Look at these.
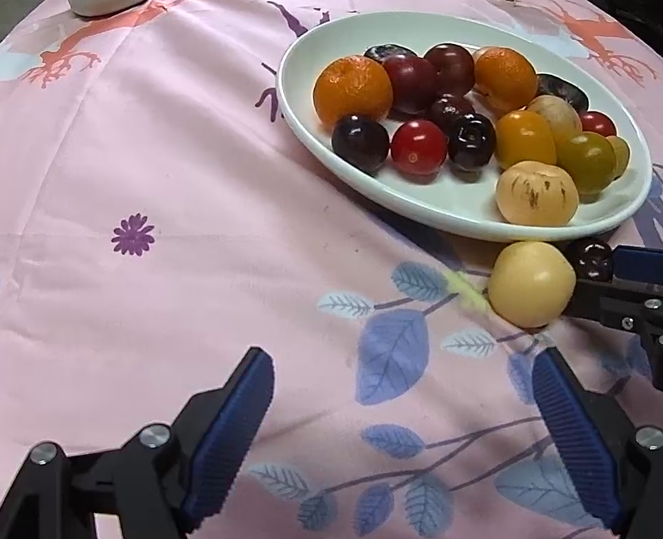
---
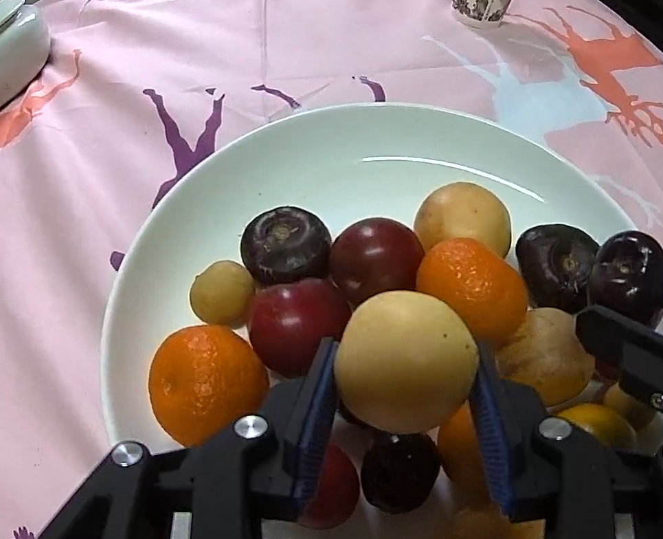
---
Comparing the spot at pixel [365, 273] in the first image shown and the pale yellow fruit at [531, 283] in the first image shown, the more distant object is the spot at pixel [365, 273] in the first image shown.
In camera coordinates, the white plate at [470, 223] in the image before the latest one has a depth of 17.1 cm.
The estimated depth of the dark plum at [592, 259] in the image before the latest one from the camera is 17.4 cm.
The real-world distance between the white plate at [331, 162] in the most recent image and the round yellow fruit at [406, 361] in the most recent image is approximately 14.7 cm.
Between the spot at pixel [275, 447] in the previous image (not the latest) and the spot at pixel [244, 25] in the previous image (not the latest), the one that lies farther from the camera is the spot at pixel [244, 25] in the previous image (not the latest).
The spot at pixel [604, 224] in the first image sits 17.4 cm from the camera.
